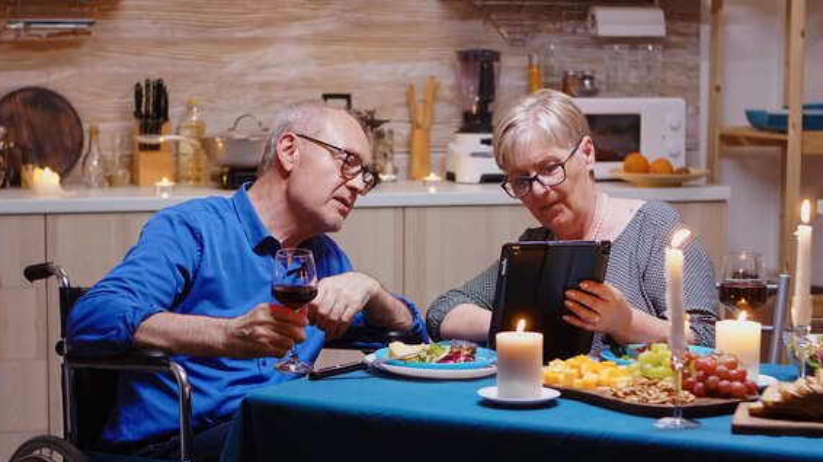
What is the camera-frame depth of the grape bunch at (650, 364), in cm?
210.0
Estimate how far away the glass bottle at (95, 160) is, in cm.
468.8
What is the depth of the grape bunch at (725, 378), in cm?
200.4
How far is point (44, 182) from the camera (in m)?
4.391
